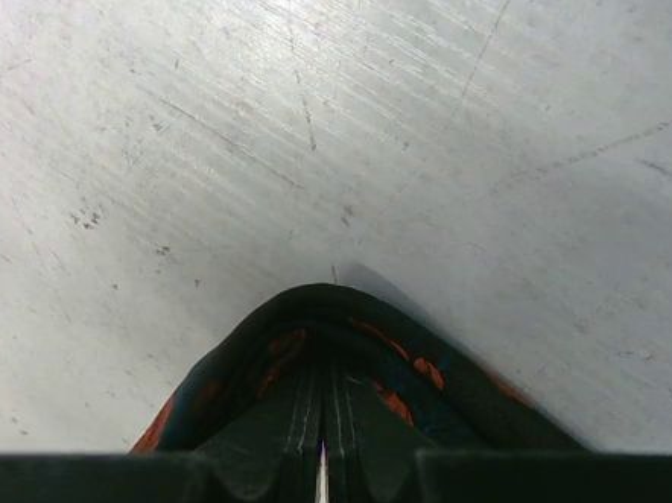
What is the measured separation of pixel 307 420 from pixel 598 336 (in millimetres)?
61

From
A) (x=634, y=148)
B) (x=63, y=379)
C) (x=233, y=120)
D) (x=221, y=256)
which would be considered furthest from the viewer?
(x=63, y=379)

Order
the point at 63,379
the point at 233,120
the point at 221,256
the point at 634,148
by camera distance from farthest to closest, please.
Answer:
the point at 63,379 > the point at 221,256 > the point at 233,120 > the point at 634,148

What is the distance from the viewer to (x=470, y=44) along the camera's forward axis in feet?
0.329

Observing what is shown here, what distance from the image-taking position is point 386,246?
5.08 inches

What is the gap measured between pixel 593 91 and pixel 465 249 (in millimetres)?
39

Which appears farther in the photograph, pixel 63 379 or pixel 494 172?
pixel 63 379

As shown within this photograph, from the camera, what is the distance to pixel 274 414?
0.324ft

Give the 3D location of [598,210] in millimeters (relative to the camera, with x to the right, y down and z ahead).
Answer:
(46, -7, 106)

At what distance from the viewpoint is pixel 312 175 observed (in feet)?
0.418

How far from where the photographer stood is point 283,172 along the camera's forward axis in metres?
0.130

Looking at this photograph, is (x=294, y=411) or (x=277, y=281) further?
(x=277, y=281)

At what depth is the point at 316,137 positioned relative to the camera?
12.2 centimetres

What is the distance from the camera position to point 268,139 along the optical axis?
12.7cm

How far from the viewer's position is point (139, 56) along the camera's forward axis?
0.426 ft

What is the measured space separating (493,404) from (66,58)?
126 millimetres

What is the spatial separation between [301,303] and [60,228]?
0.082 m

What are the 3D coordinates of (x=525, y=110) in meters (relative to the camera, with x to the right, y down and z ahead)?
(0.032, -0.024, 0.102)

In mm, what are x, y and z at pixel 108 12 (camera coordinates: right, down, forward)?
(-49, -51, 127)

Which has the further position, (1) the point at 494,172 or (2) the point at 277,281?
(2) the point at 277,281

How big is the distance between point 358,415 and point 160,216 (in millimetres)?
82

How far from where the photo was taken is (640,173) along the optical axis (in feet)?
0.327
